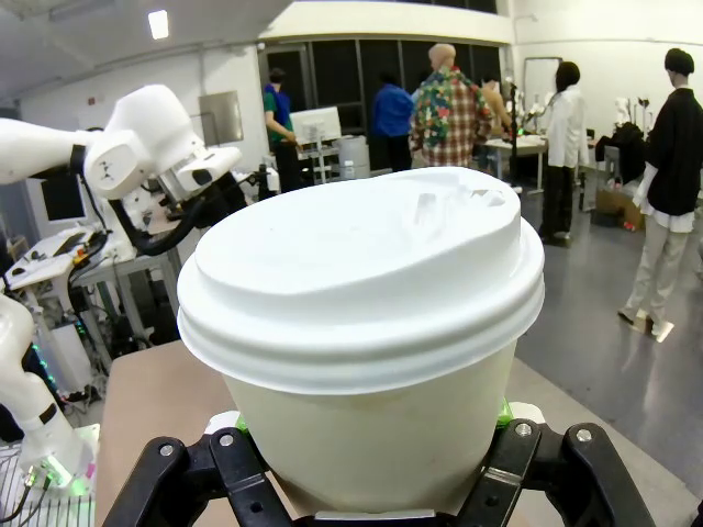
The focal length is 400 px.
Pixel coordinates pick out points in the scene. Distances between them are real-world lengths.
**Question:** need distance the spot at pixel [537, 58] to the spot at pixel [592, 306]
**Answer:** 18.4ft

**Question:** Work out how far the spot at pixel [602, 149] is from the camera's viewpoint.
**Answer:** 11.9ft

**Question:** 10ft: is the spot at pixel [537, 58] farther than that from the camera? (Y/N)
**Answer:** Y

